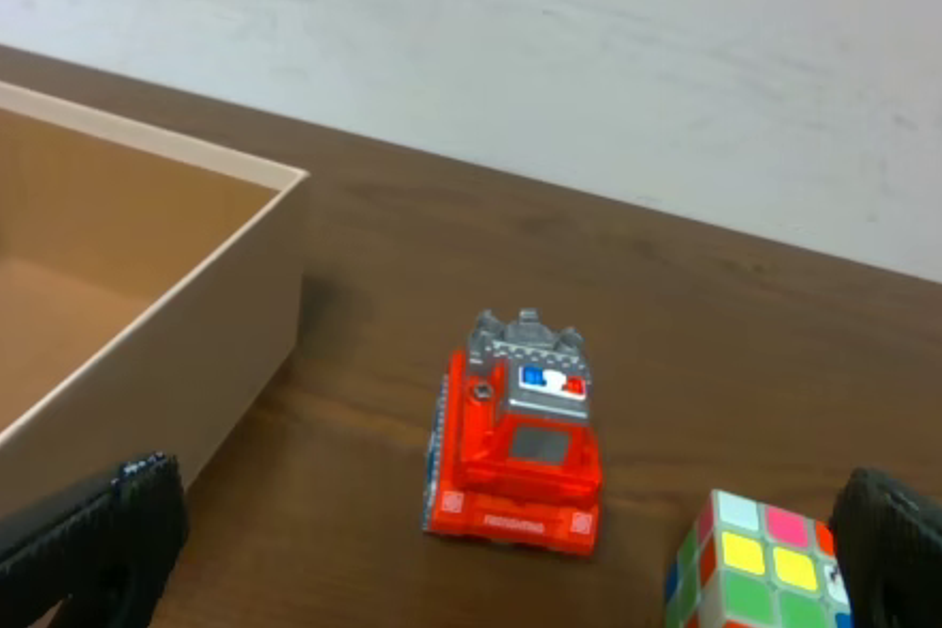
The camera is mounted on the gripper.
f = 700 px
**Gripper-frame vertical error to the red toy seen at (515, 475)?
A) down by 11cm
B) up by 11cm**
A)

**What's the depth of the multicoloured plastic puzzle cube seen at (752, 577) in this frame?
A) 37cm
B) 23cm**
B)

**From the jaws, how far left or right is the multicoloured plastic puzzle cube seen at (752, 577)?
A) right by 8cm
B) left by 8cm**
A)

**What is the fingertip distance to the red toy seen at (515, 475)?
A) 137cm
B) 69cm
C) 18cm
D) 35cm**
C)

